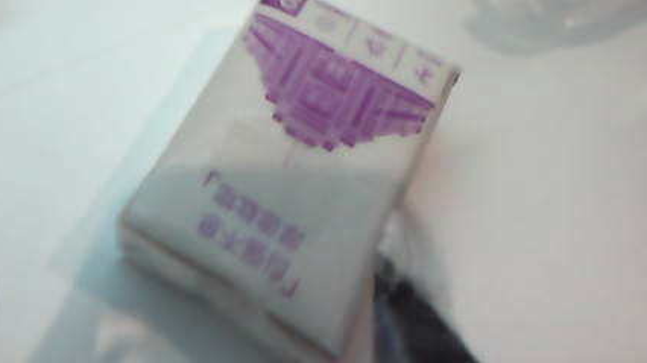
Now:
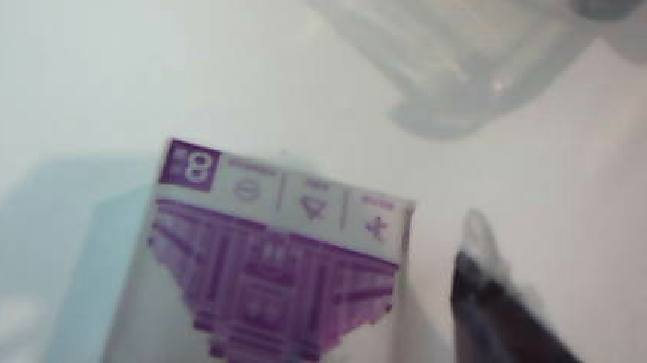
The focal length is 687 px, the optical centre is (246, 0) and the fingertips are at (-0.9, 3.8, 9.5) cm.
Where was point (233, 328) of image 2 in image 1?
[294, 107]
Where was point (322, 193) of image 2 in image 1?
[385, 40]
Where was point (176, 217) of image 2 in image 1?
[267, 27]
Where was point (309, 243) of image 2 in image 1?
[365, 70]
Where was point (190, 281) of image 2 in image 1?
[269, 69]
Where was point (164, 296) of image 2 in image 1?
[247, 75]
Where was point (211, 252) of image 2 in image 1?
[289, 55]
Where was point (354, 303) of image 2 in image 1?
[391, 118]
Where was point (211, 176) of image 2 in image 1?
[300, 8]
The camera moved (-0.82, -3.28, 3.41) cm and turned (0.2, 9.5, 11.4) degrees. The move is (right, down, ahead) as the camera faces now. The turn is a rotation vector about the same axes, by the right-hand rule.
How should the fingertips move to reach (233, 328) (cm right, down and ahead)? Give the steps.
Match in image 1: (294, 107)
Lens distortion: small
Corrected for the turn = (294, 107) rotated by (-0.2, -9.5, -11.4) degrees = (201, 109)
Parallax in y = 109 - 328 = -219 px
Pixels from centre = 109 - 0 = 109 px
Depth = (focal length * move down - pixels from centre * move ahead) / parallax = (687 * (-3.28) - 109 * 3.41) / (-219) = (-2253.36 - 371.69) / (-219) = -2625.05 / (-219) = 12.0 cm
Right of the camera = (x - centre x) * depth / focal length = (233 - 246) * 12.0 / 687 = -0.2 cm
Down from the camera = (y - centre y) * depth / focal length = (328 - 0) * 12.0 / 687 = 5.7 cm
From the fingertips = (right, down, depth) - fingertips = (-0.2, 5.7, 12.0) - (-0.9, 3.8, 9.5) = (0.7, 1.9, 2.5) cm
If I closed now, would that point be between the fingertips? no
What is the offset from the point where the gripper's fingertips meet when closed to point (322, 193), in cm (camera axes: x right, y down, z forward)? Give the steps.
Match in image 1: (385, 40)
Lens distortion: small
Corrected for the turn = (385, 40) rotated by (-0.2, -9.5, -11.4) degrees = (275, 25)
Parallax in y = 25 - 193 = -168 px
Pixels from centre = 25 - 0 = 25 px
Depth = (focal length * move down - pixels from centre * move ahead) / parallax = (687 * (-3.28) - 25 * 3.41) / (-168) = (-2253.36 - 85.25) / (-168) = -2338.61 / (-168) = 13.9 cm
Right of the camera = (x - centre x) * depth / focal length = (322 - 246) * 13.9 / 687 = 1.5 cm
Down from the camera = (y - centre y) * depth / focal length = (193 - 0) * 13.9 / 687 = 3.9 cm
From the fingertips = (right, down, depth) - fingertips = (1.5, 3.9, 13.9) - (-0.9, 3.8, 9.5) = (2.4, 0.1, 4.4) cm
If I closed now, would that point be between the fingertips? no
